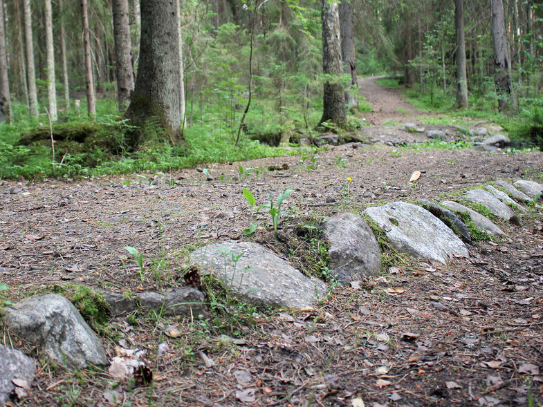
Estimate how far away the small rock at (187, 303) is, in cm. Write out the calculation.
Endpoints: (163, 307), (206, 307)
Real span ~ 22.3 cm
Apparent span = 206 - 163 = 43 px
Focal length ~ 440 px
Depth = focal length * real span / apparent span = 440 * 22.3 / 43 = 228.2 cm
